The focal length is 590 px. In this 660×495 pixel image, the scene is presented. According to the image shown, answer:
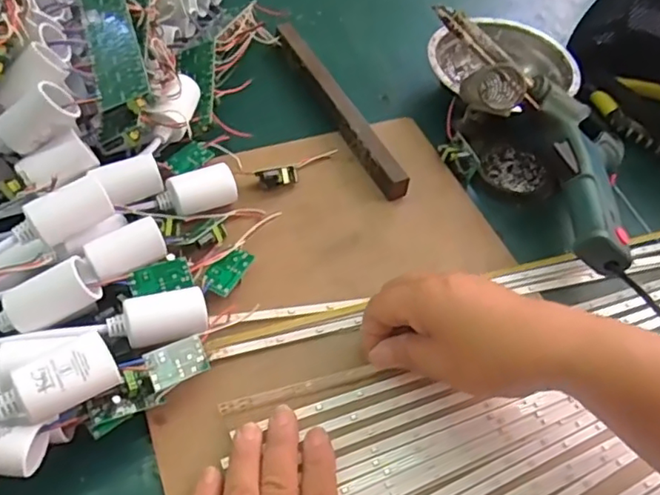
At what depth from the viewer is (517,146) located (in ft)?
1.60

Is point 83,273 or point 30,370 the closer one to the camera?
point 30,370

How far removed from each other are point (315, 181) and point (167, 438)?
0.21 m

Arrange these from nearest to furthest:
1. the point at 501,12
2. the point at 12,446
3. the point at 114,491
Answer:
1. the point at 12,446
2. the point at 114,491
3. the point at 501,12

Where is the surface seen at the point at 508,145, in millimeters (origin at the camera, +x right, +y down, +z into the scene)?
(148, -84, 487)

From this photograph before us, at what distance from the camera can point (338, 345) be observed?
1.179ft

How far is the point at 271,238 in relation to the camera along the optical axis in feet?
1.33

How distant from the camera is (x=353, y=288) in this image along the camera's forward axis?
0.39 meters

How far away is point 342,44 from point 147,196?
0.28 metres

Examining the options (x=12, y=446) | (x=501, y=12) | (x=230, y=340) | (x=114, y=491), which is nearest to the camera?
(x=12, y=446)

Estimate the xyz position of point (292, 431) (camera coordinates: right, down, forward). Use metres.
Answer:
(-0.021, 0.100, 0.321)

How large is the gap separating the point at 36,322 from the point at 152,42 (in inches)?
9.02

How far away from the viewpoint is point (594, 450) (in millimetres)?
337

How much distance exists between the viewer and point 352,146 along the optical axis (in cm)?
46.9

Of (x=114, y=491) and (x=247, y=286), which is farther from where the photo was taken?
(x=247, y=286)

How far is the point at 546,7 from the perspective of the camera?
63.1 centimetres

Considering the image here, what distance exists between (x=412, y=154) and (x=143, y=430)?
0.29m

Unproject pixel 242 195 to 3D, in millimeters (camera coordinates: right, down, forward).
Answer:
(-63, -37, 426)

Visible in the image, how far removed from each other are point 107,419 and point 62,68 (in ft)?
0.74

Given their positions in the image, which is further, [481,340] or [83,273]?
[83,273]

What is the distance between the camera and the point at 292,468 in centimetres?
30.5

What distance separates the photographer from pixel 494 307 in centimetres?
29.2

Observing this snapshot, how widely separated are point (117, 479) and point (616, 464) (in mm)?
275
